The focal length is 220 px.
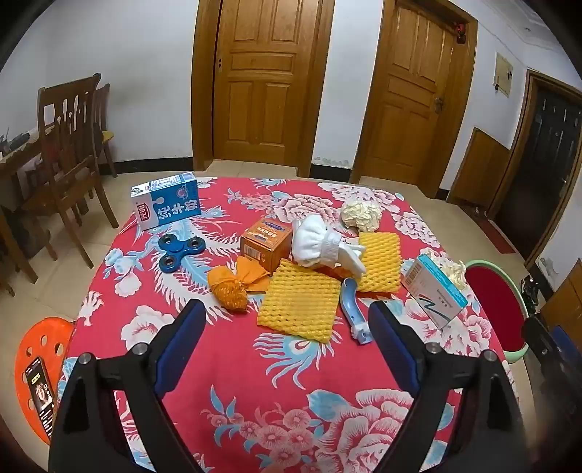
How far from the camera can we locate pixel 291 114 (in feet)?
5.410

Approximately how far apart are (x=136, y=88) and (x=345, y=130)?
1.756 meters

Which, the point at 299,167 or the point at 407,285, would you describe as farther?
the point at 299,167

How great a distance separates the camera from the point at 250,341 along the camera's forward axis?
0.200 meters

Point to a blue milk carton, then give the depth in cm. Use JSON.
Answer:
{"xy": [167, 200], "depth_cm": 30.2}

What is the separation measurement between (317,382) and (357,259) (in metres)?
0.128

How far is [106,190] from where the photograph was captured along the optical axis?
145.4 centimetres

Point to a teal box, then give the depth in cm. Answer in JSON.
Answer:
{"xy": [435, 289], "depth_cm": 22.0}

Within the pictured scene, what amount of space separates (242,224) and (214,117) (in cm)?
181.4

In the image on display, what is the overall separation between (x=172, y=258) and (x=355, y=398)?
0.854 feet

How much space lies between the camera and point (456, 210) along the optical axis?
180.3 cm

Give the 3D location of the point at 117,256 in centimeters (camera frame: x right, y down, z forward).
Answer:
(-24.6, 2.3, 25.4)

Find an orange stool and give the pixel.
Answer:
(51, 332)

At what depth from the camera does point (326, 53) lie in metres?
1.146

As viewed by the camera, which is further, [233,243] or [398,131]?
[398,131]

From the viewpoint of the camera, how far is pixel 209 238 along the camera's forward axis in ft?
1.006

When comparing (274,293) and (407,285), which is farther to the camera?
(407,285)

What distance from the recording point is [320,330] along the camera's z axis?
20.3 cm

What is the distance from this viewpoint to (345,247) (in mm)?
226

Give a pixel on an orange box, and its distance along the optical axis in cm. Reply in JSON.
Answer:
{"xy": [264, 242], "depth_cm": 24.4}

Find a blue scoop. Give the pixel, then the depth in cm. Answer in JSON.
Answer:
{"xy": [353, 308], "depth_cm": 22.7}

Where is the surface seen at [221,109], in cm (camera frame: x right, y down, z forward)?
(-58.4, -114.1, 164.7)

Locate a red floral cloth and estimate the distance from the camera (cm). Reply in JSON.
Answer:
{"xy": [276, 378], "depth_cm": 17.4}
